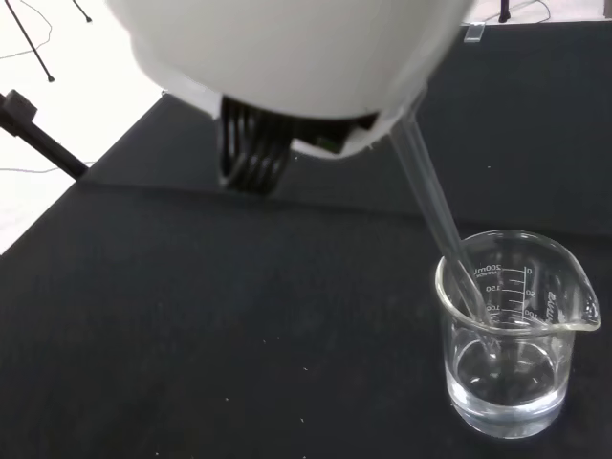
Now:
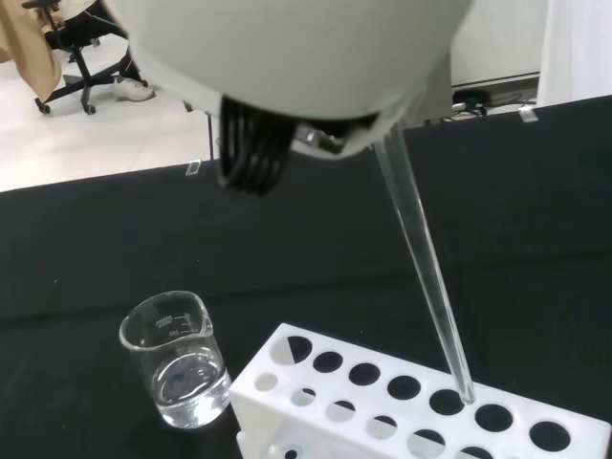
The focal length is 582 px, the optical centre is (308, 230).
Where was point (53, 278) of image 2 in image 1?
[294, 155]
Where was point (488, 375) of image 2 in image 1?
out of view
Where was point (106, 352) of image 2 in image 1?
[364, 275]
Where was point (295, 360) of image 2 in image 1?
out of view
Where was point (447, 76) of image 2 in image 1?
out of view
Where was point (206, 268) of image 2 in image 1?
[503, 183]
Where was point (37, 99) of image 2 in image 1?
out of view
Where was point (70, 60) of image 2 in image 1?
out of view
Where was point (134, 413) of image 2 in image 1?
[408, 381]
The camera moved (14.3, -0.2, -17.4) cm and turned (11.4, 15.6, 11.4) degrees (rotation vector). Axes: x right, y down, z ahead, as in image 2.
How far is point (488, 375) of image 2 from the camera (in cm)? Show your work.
In image 1: out of view, so can't triangulate
Depth ≈ 48.6 cm
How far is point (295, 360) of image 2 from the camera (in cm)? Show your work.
In image 1: out of view, so can't triangulate
Depth ≈ 45.3 cm
